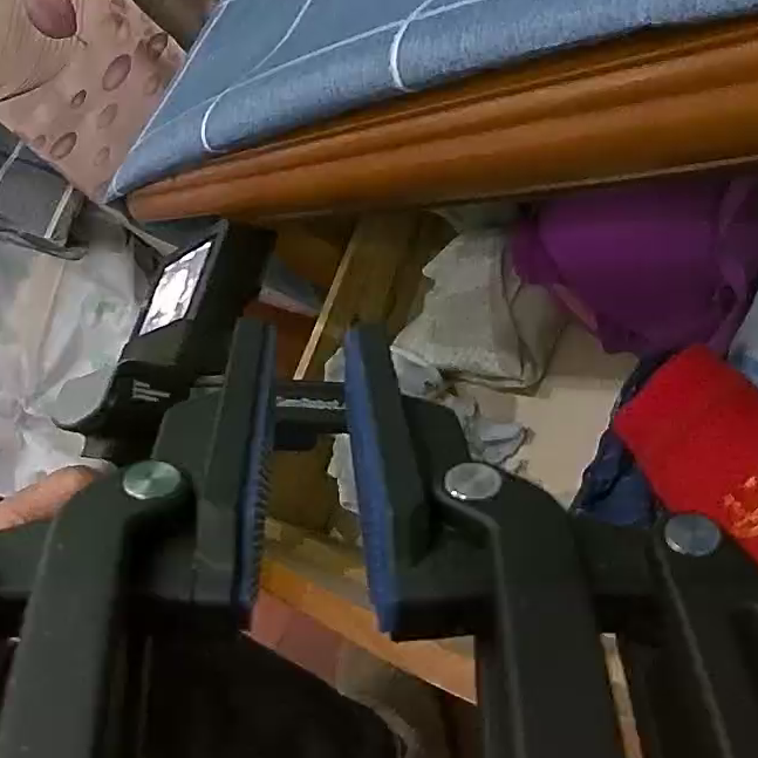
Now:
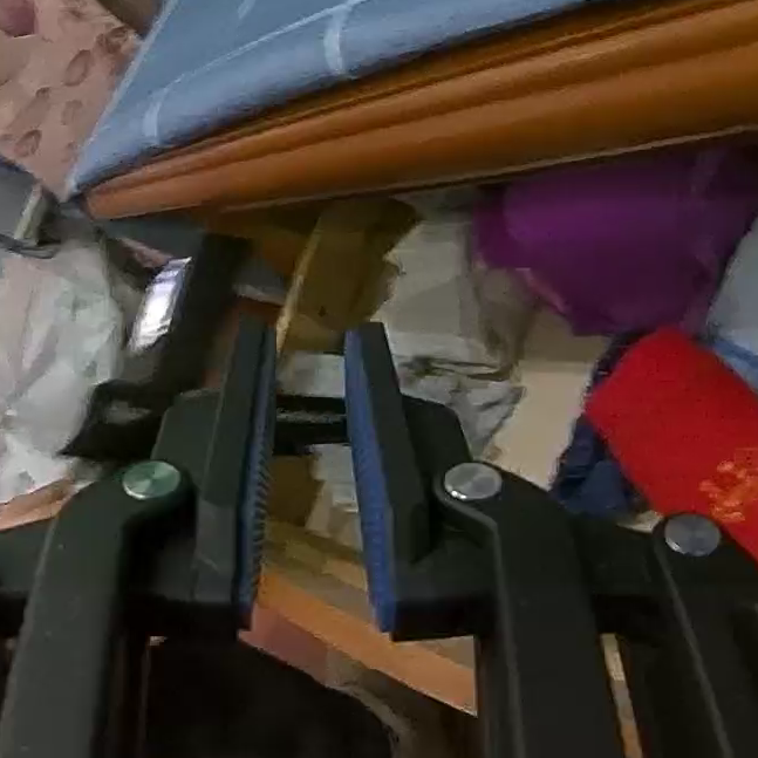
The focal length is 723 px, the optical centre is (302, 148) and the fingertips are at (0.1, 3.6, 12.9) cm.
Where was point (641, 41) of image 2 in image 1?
[685, 68]
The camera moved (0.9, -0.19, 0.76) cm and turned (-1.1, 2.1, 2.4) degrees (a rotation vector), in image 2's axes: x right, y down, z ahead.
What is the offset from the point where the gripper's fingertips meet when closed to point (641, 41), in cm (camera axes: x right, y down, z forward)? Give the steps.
In image 1: (685, 68)
Lens distortion: too large to triangulate
Depth ≈ 15.4 cm
Right of the camera ≈ 7.9 cm
Down from the camera ≈ -2.5 cm
Offset = (right, down, depth) - fingertips = (7.9, -2.5, 15.4) - (0.1, 3.6, 12.9) = (7.8, -6.1, 2.5) cm
Is that point where the fingertips would close? no
